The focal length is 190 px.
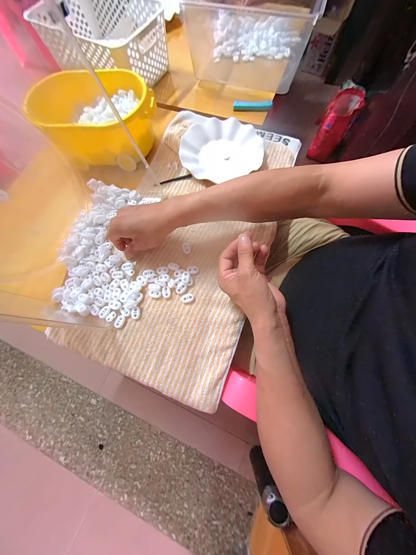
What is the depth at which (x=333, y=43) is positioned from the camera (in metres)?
1.213

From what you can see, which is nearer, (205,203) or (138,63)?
(205,203)

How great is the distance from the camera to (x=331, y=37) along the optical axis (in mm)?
1179

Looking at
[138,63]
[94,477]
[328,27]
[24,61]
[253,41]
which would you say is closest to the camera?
[138,63]

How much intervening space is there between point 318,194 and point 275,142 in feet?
0.877

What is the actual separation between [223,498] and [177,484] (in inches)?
6.50

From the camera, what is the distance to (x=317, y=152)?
1.014m

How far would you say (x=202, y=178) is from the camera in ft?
1.285

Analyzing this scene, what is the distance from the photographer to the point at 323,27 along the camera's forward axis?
44.99 inches

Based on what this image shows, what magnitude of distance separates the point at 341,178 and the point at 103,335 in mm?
442

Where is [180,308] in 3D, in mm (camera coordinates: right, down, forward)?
(-50, 56, 336)

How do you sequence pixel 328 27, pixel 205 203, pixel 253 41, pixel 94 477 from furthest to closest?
1. pixel 328 27
2. pixel 94 477
3. pixel 253 41
4. pixel 205 203

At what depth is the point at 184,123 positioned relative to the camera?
0.475m

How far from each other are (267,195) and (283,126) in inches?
56.91

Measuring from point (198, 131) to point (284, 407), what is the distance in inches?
22.16

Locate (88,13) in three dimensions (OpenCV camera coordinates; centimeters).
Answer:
(-34.3, -75.6, 53.3)

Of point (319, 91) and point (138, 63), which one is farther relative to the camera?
point (319, 91)

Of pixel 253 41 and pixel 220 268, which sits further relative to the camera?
pixel 253 41

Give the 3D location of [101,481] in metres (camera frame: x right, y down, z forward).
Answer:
(-0.395, 0.752, 0.688)

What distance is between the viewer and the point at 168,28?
0.605m

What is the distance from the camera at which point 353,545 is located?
177 millimetres

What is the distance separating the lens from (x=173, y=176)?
43.3 cm

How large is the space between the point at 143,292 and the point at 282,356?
0.252 meters
